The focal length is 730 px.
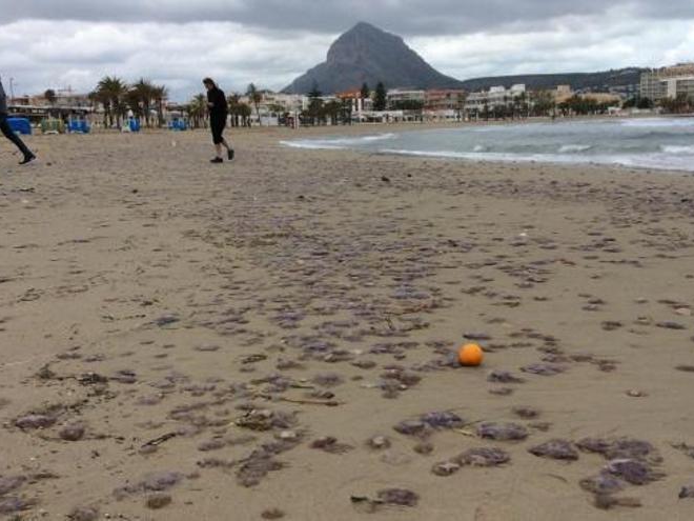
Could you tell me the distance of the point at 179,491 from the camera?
90.2 inches

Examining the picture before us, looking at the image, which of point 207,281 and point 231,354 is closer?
point 231,354

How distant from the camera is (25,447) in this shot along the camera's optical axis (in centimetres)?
265

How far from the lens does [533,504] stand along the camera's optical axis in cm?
214

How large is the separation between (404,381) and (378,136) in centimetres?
6710

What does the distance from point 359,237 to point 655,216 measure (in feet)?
12.1

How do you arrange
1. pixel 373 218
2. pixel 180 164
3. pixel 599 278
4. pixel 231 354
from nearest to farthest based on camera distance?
pixel 231 354 < pixel 599 278 < pixel 373 218 < pixel 180 164

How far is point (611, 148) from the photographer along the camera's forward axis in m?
29.5

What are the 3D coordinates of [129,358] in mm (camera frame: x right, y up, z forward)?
(-1062, -479, 3622)

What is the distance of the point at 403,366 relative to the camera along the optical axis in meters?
3.41

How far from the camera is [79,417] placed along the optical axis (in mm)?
2906

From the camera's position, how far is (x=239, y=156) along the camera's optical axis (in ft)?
74.7

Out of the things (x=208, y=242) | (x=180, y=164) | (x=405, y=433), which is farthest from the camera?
(x=180, y=164)

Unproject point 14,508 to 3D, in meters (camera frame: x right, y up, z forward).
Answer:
(-0.99, -0.74, 2.22)

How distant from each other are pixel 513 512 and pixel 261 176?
12.7m

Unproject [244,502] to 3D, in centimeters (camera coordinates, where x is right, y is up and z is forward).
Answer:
(-31, -73, 222)

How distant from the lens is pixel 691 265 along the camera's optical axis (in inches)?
218

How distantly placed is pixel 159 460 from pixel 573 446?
1430 mm

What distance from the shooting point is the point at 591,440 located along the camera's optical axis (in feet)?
8.39

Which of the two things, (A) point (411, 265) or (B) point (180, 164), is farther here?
(B) point (180, 164)

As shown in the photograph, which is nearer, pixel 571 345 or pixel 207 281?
pixel 571 345

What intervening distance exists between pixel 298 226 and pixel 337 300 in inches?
130

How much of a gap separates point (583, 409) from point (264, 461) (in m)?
1.27
